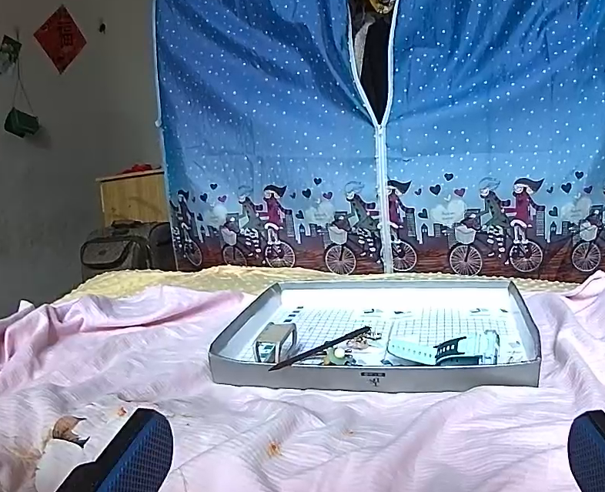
Which would the camera see as farther away: point (549, 240) or point (218, 71)? Tell me briefly.
point (218, 71)
Who's farther from the camera here, point (255, 119) or point (448, 297)? Answer in a sentence.
Point (255, 119) is more distant.
Give me the direct distance from point (585, 186) to point (255, 119). Tell me briefly.
Best guess: 0.98 m.
How far into the scene is point (208, 222), counting from the camera? Tell me briefly.
Approximately 1.54 m.
